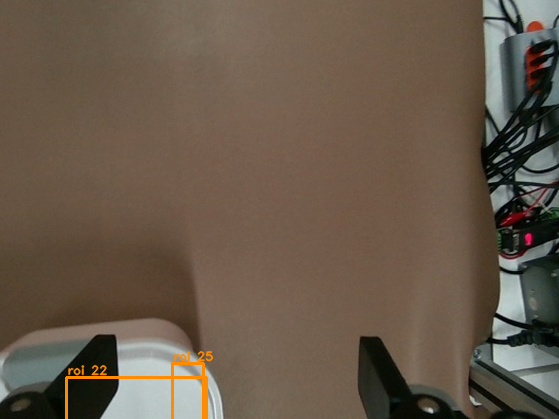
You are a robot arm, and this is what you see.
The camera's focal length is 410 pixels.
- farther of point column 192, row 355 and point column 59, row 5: Point column 59, row 5
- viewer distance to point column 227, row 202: 46.0 centimeters
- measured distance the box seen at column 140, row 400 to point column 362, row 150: 34.9 centimeters
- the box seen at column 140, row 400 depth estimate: 30.4 centimeters
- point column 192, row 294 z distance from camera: 45.7 centimeters
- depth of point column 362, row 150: 49.1 centimeters
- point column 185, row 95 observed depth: 44.5 centimeters
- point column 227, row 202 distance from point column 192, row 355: 18.8 centimeters
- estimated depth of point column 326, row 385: 49.5 centimeters
